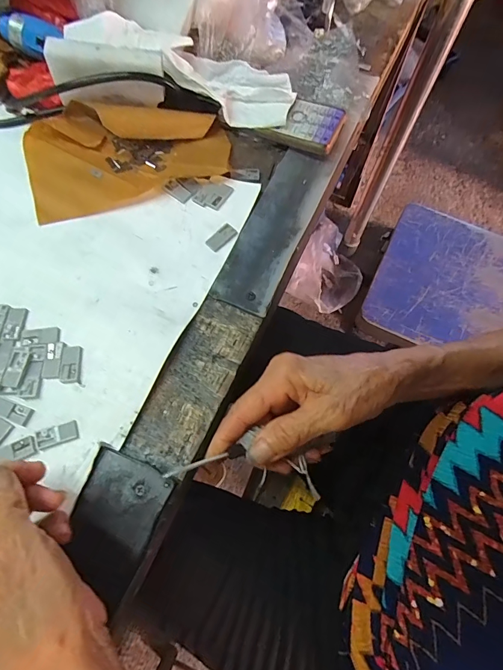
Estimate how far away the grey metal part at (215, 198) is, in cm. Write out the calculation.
Opposite edges: (223, 182), (203, 207)
Actual size: about 3.0 cm
Size in the image = sqrt((223 - 203)^2 + (207 - 182)^2) = 32 px
Focal length: about 400 px
Depth = focal length * actual size / size in the image = 400 * 3.0 / 32 = 37.5 cm
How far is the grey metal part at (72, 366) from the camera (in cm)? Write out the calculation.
Opposite edges: (72, 346), (69, 383)
Actual size: about 2.8 cm
Size in the image = sqrt((72 - 69)^2 + (383 - 346)^2) = 37 px
Depth = focal length * actual size / size in the image = 400 * 2.8 / 37 = 30.3 cm
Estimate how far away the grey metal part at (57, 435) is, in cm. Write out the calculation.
Opposite edges: (35, 442), (78, 428)
Actual size: about 3.2 cm
Size in the image = sqrt((78 - 35)^2 + (442 - 428)^2) = 45 px
Depth = focal length * actual size / size in the image = 400 * 3.2 / 45 = 28.4 cm
